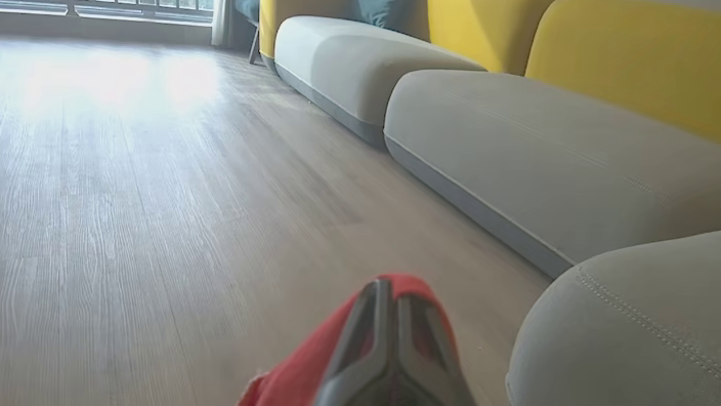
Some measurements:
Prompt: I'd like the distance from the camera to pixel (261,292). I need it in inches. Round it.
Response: 41in

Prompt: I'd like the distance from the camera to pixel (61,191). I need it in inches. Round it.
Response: 53in

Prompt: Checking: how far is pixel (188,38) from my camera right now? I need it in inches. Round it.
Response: 131in

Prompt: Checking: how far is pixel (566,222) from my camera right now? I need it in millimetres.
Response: 1065mm

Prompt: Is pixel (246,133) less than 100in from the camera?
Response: yes

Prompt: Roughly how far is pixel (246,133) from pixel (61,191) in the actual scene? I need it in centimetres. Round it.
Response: 69cm

